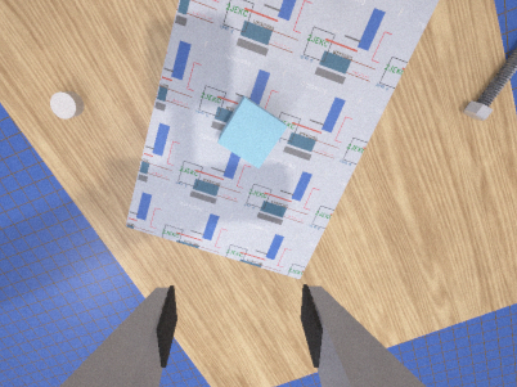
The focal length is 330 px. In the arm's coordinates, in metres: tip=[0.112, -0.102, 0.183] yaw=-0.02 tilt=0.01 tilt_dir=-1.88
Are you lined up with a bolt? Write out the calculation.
Bolt: pixel (503, 75)
Where the gripper would land: (236, 177)
Error right in the picture: about 0.192 m
Error up in the picture: about 0.066 m
Picture right, in the arm's axes = (cos(yaw), sin(yaw)) = (cos(-0.02), sin(-0.02)) = (1.000, -0.020)
Picture up, in the arm's axes = (-sin(yaw), cos(yaw)) = (0.020, 1.000)
Move = error right * picture right + error up * picture up = 0.192 * (1.000, -0.020) + 0.066 * (0.020, 1.000) = (0.193, 0.062) m
Target = tip + move = (0.112, -0.102) + (0.193, 0.062) = (0.305, -0.040) m
Length of the move = sqrt(0.193^2 + 0.062^2) = 0.203 m
Lined up (within 0.02 m)? 0.203 >= 0.02, so no
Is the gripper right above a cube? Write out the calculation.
Cube: pixel (251, 131)
Where the gripper would land: (236, 177)
Error right in the picture: about 0.009 m
Error up in the picture: about 0.038 m
Picture right, in the arm's axes = (cos(yaw), sin(yaw)) = (cos(-0.02), sin(-0.02)) = (1.000, -0.020)
Picture up, in the arm's axes = (-sin(yaw), cos(yaw)) = (0.020, 1.000)
Move = error right * picture right + error up * picture up = 0.009 * (1.000, -0.020) + 0.038 * (0.020, 1.000) = (0.010, 0.038) m
Target = tip + move = (0.112, -0.102) + (0.010, 0.038) = (0.122, -0.064) m
Length of the move = sqrt(0.010^2 + 0.038^2) = 0.039 m
Lined up (within 0.02 m)? 0.039 >= 0.02, so no
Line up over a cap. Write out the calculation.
Cap: pixel (67, 104)
Where the gripper would land: (236, 177)
Error right in the picture: about -0.126 m
Error up in the picture: about 0.054 m
Picture right, in the arm's axes = (cos(yaw), sin(yaw)) = (cos(-0.02), sin(-0.02)) = (1.000, -0.020)
Picture up, in the arm's axes = (-sin(yaw), cos(yaw)) = (0.020, 1.000)
Move = error right * picture right + error up * picture up = -0.126 * (1.000, -0.020) + 0.054 * (0.020, 1.000) = (-0.125, 0.057) m
Target = tip + move = (0.112, -0.102) + (-0.125, 0.057) = (-0.013, -0.045) m
Length of the move = sqrt((-0.125)^2 + 0.057^2) = 0.137 m
Lined up before moving (within 0.02 m)? 0.137 >= 0.02, so no
